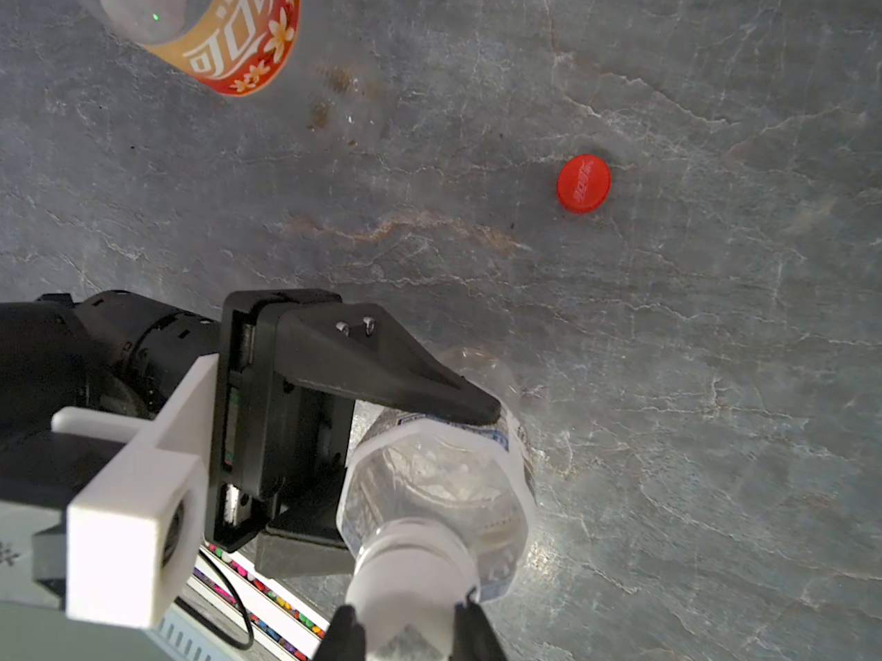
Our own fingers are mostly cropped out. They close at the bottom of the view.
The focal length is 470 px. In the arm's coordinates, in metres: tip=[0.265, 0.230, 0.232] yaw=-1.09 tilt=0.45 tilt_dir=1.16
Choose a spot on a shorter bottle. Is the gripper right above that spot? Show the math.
Shorter bottle: pixel (471, 500)
Going straight down, the gripper lands at: (406, 636)
Offset right in the picture ~ 0.005 m
Offset up in the picture ~ 0.008 m
Picture right, in the arm's axes = (cos(yaw), sin(yaw)) = (cos(-1.09), sin(-1.09)) = (0.462, -0.887)
Picture up, in the arm's axes = (-sin(yaw), cos(yaw)) = (0.887, 0.462)
Move = offset right * picture right + offset up * picture up = 0.005 * (0.462, -0.887) + 0.008 * (0.887, 0.462) = (0.009, -0.001) m
New position = tip + move = (0.265, 0.230) + (0.009, -0.001) = (0.274, 0.229) m
Distance to move = sqrt(0.009**2 + (-0.001)**2) = 0.009 m
Lined up (within 0.02 m)? 0.009 < 0.02, so yes
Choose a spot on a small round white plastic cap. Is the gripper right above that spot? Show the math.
Small round white plastic cap: pixel (415, 573)
Going straight down, the gripper lands at: (406, 636)
Offset right in the picture ~ 0.000 m
Offset up in the picture ~ 0.008 m
Picture right, in the arm's axes = (cos(yaw), sin(yaw)) = (cos(-1.09), sin(-1.09)) = (0.462, -0.887)
Picture up, in the arm's axes = (-sin(yaw), cos(yaw)) = (0.887, 0.462)
Move = offset right * picture right + offset up * picture up = 0.000 * (0.462, -0.887) + 0.008 * (0.887, 0.462) = (0.007, 0.004) m
New position = tip + move = (0.265, 0.230) + (0.007, 0.004) = (0.272, 0.234) m
Distance to move = sqrt(0.007**2 + 0.004**2) = 0.008 m
Lined up (within 0.02 m)? 0.008 < 0.02, so yes
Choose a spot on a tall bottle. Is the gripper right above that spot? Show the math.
Tall bottle: pixel (235, 23)
Going straight down, the gripper lands at: (406, 636)
Offset right in the picture ~ -0.089 m
Offset up in the picture ~ 0.159 m
Picture right, in the arm's axes = (cos(yaw), sin(yaw)) = (cos(-1.09), sin(-1.09)) = (0.462, -0.887)
Picture up, in the arm's axes = (-sin(yaw), cos(yaw)) = (0.887, 0.462)
Move = offset right * picture right + offset up * picture up = -0.089 * (0.462, -0.887) + 0.159 * (0.887, 0.462) = (0.100, 0.152) m
New position = tip + move = (0.265, 0.230) + (0.100, 0.152) = (0.365, 0.382) m
Distance to move = sqrt(0.100**2 + 0.152**2) = 0.182 m
Lined up (within 0.02 m)? 0.182 >= 0.02, so no
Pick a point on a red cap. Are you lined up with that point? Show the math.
Red cap: pixel (587, 179)
Going straight down, the gripper lands at: (406, 636)
Offset right in the picture ~ 0.043 m
Offset up in the picture ~ 0.131 m
Picture right, in the arm's axes = (cos(yaw), sin(yaw)) = (cos(-1.09), sin(-1.09)) = (0.462, -0.887)
Picture up, in the arm's axes = (-sin(yaw), cos(yaw)) = (0.887, 0.462)
Move = offset right * picture right + offset up * picture up = 0.043 * (0.462, -0.887) + 0.131 * (0.887, 0.462) = (0.136, 0.022) m
New position = tip + move = (0.265, 0.230) + (0.136, 0.022) = (0.401, 0.252) m
Distance to move = sqrt(0.136**2 + 0.022**2) = 0.138 m
Lined up (within 0.02 m)? 0.138 >= 0.02, so no
